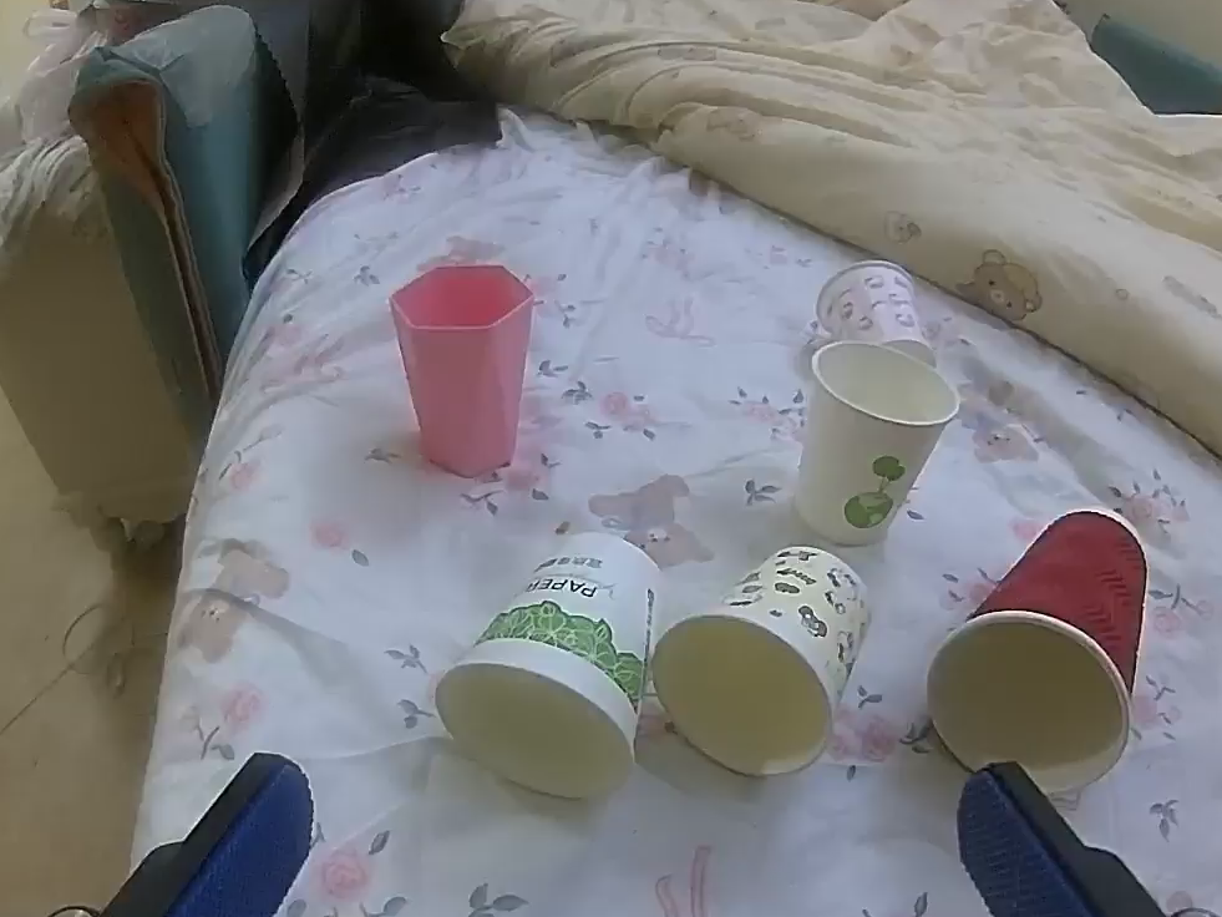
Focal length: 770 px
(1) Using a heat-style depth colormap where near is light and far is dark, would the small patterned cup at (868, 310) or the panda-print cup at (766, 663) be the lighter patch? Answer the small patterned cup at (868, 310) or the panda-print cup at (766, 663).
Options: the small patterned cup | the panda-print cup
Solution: the panda-print cup
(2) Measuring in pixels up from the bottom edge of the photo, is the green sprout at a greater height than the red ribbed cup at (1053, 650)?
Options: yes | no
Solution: yes
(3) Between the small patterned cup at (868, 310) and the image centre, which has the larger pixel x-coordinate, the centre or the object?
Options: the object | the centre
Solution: the object
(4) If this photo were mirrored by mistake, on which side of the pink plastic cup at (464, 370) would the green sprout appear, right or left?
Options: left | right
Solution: left
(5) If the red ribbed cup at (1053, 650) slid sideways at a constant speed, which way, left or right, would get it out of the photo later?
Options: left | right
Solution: left
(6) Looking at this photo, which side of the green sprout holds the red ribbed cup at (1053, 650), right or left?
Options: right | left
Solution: right
